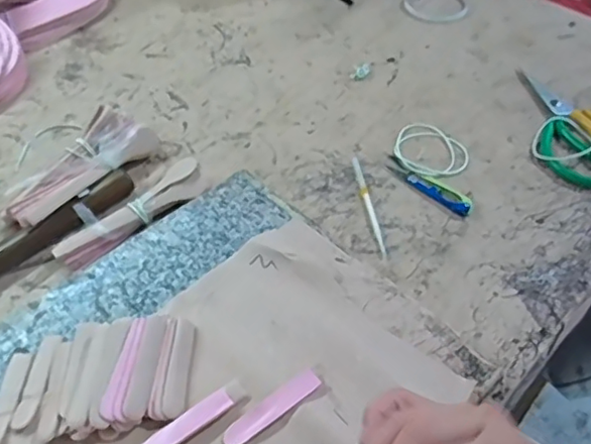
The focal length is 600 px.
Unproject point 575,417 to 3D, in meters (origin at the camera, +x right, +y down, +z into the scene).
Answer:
(0.529, 0.369, 1.131)

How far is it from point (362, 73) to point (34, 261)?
1.335ft

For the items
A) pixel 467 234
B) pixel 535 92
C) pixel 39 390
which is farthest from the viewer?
pixel 535 92

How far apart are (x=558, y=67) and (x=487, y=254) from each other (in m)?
0.300

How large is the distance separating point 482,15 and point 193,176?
0.448 meters

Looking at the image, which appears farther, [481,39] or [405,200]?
[481,39]

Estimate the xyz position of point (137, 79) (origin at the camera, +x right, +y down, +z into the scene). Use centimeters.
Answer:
(-18.5, -16.7, 70.1)

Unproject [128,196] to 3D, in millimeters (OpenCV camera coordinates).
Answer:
(-163, -25, 586)

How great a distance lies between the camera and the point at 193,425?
411 mm

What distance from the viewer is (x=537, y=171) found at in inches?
23.30

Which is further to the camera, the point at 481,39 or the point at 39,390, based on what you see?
the point at 481,39

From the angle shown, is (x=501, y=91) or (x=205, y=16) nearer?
(x=501, y=91)

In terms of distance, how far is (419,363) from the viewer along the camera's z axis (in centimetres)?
43.8

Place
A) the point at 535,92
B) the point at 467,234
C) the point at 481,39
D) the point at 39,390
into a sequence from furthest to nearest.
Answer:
the point at 481,39 > the point at 535,92 > the point at 467,234 > the point at 39,390

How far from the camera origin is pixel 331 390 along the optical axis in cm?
42.7

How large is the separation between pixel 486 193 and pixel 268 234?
216 millimetres

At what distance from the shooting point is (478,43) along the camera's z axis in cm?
73.1

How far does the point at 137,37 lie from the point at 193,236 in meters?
0.352

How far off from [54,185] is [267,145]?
213 millimetres

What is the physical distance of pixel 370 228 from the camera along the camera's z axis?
1.807 ft

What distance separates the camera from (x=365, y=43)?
736 mm

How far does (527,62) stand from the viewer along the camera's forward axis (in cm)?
70.5

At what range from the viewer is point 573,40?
73.4cm
